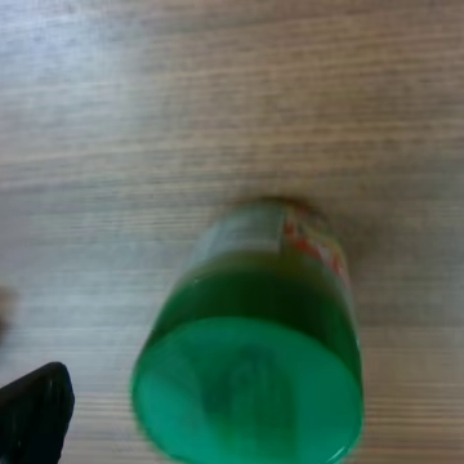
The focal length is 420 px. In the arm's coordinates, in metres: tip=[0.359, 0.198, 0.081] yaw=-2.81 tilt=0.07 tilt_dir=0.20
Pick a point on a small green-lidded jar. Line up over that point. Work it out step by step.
Small green-lidded jar: pixel (246, 387)
Spot straight below the gripper: (273, 370)
Error right in the image ≈ -0.007 m
Error up in the image ≈ -0.005 m
Image right, in the arm's axes = (cos(yaw), sin(yaw)) = (cos(-2.81), sin(-2.81)) = (-0.946, -0.326)
Image up, in the arm's axes = (-sin(yaw), cos(yaw)) = (0.326, -0.946)
Move = error right · image right + error up · image up = -0.007 · (-0.946, -0.326) + (-0.005) · (0.326, -0.946) = (0.005, 0.007) m
Goal = tip + move = (0.359, 0.198) + (0.005, 0.007) = (0.364, 0.205) m
Distance to move = √(0.005² + 0.007²) = 0.009 m
Lined up to begin with (within 0.02 m)? 0.009 < 0.02, so yes
